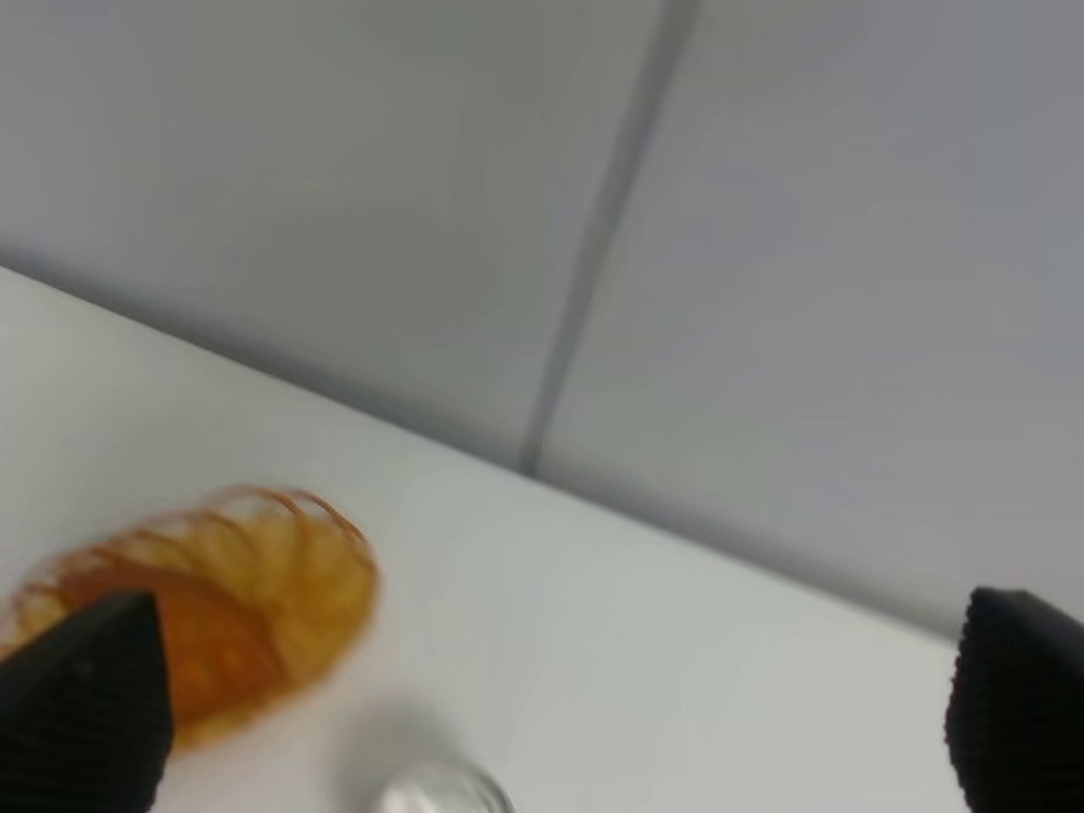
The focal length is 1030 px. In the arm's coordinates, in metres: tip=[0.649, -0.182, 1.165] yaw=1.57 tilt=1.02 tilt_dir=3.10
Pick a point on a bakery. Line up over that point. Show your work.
Bakery: at (200, 658)
Spot straight below the gripper: below the picture
Gap right in the picture ≈ -0.128 m
Gap up in the picture ≈ 0.147 m
Picture right, in the arm's axes = (cos(yaw), sin(yaw)) = (cos(1.57), sin(1.57)) = (0.001, 1.000)
Picture up, in the arm's axes = (-sin(yaw), cos(yaw)) = (-1.000, 0.001)
Move = gap right · picture right + gap up · picture up = -0.128 · (0.001, 1.000) + 0.147 · (-1.000, 0.001) = (-0.147, -0.128) m
New position = tip + move = (0.649, -0.182) + (-0.147, -0.128) = (0.502, -0.310) m
Length of the move = √((-0.147)² + (-0.128)²) = 0.195 m
Lined up before the move (within 0.02 m)? 0.195 ≥ 0.02, so no
